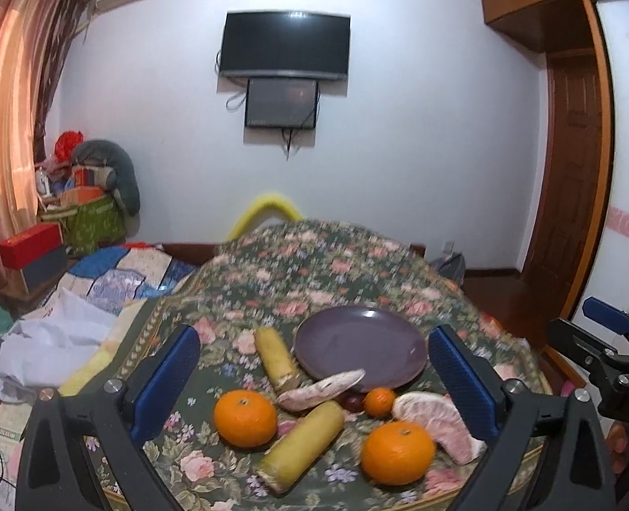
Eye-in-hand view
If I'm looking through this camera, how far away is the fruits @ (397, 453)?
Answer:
~6.9 inches
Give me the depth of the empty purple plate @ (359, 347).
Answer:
~15.6 inches
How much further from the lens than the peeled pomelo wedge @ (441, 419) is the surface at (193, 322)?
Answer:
~6.7 inches
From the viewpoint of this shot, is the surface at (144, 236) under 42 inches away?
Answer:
no
